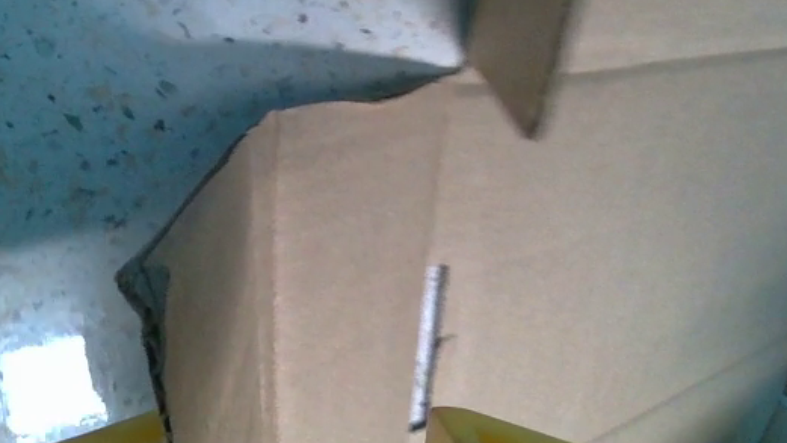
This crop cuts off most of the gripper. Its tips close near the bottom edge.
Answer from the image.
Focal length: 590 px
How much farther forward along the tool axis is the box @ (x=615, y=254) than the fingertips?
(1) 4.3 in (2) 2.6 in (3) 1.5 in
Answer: (1) 4.3 in
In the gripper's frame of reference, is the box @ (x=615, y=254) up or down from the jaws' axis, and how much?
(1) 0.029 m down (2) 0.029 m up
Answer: (1) 0.029 m down
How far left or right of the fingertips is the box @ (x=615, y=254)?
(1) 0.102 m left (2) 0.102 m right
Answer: (2) 0.102 m right
